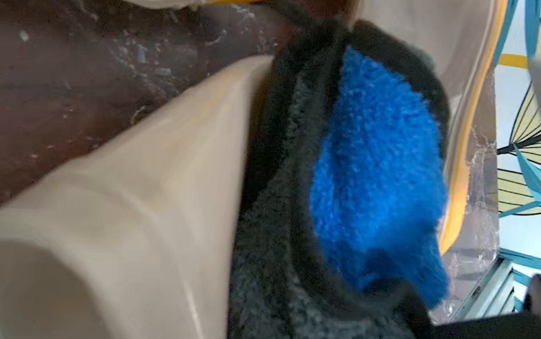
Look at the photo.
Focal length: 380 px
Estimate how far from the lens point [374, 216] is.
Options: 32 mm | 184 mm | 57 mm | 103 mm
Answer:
103 mm
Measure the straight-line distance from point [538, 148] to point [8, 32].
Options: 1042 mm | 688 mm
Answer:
688 mm
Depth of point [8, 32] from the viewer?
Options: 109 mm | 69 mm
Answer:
109 mm
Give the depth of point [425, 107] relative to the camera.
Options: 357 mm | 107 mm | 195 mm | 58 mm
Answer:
107 mm
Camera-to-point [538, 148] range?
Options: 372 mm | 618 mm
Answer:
618 mm
